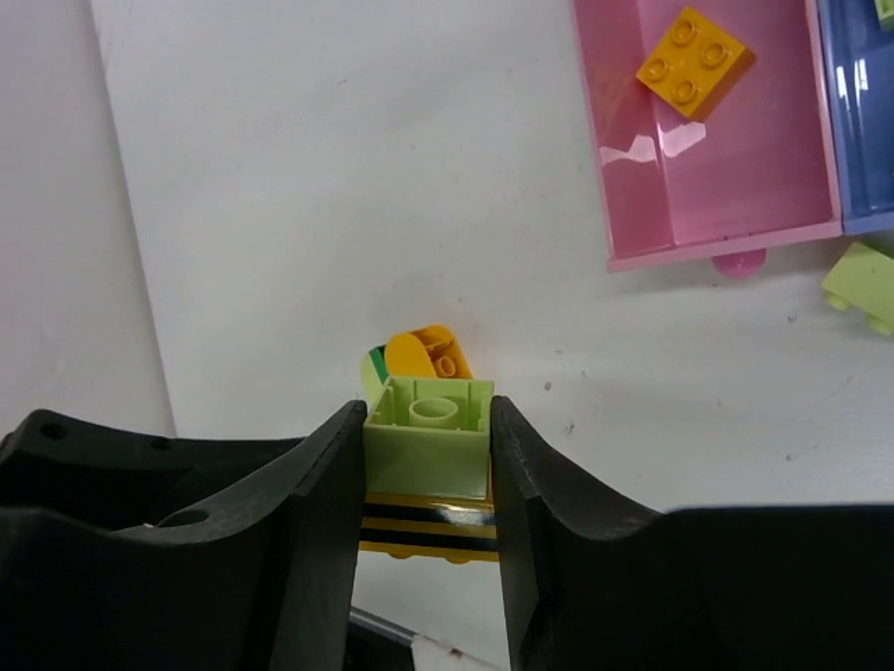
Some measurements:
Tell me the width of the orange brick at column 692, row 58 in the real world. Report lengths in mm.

Maybe 35mm.

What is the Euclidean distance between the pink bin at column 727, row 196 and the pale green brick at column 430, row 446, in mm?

Somewhere around 188mm.

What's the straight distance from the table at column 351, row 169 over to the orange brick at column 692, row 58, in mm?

I'd say 241mm.

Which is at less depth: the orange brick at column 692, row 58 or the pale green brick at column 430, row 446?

The pale green brick sits closer.

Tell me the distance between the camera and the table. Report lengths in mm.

That's 394mm.

